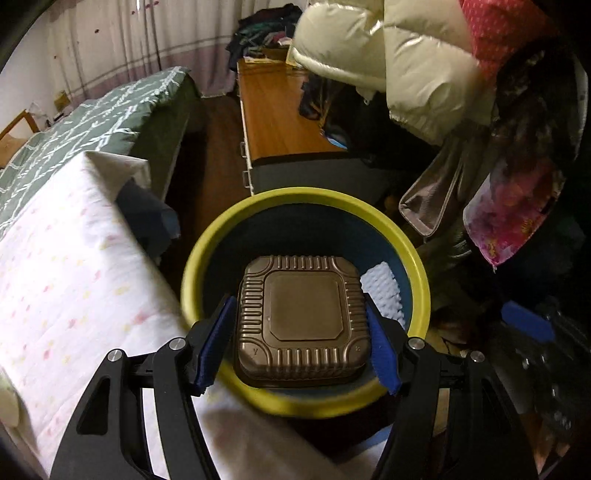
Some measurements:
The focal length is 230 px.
What's the additional depth of the point at (333, 189) compared with the point at (370, 114) (centimeters)? Leave out the unit.
Answer: 31.0
What's the spatial distance between the point at (370, 114) and the point at (105, 231) (centimeters)? Leave out the unit.
Answer: 38.9
What depth does the camera see the point at (135, 402) at (centimeters)? Leave out the unit.
Answer: 4.9
How far are the point at (374, 259) and the point at (373, 311) from each other (centimeters)? Leave out the unit.
Answer: 18.0
From this vantage point, how far off is the point at (105, 231) (centimeters)? Leave out the unit.
Answer: 15.6
For the log: distance between the point at (135, 402) and the point at (333, 189) (centimeters)? Leave out the unit.
Answer: 63.0
What's the range from the camera to the point at (374, 259) (centimeters)? Leave out the unit.
Answer: 26.5
